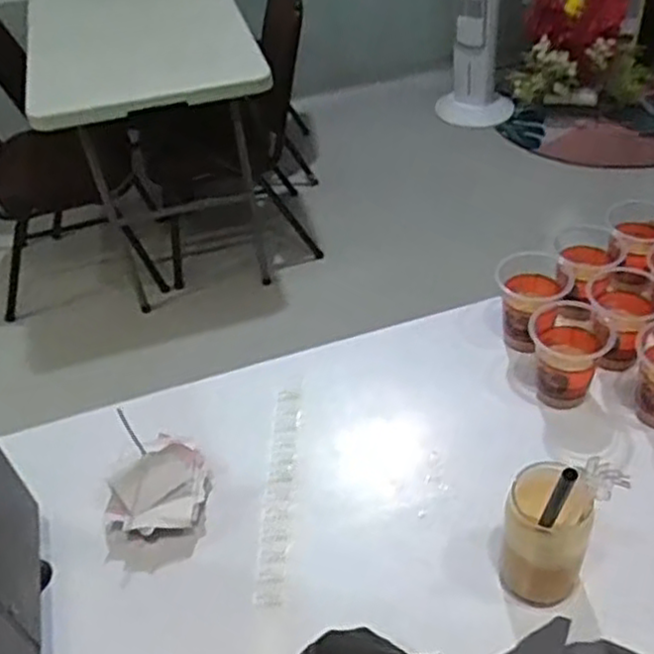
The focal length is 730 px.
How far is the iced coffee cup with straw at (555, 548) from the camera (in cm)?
62.4
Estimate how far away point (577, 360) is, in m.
0.775
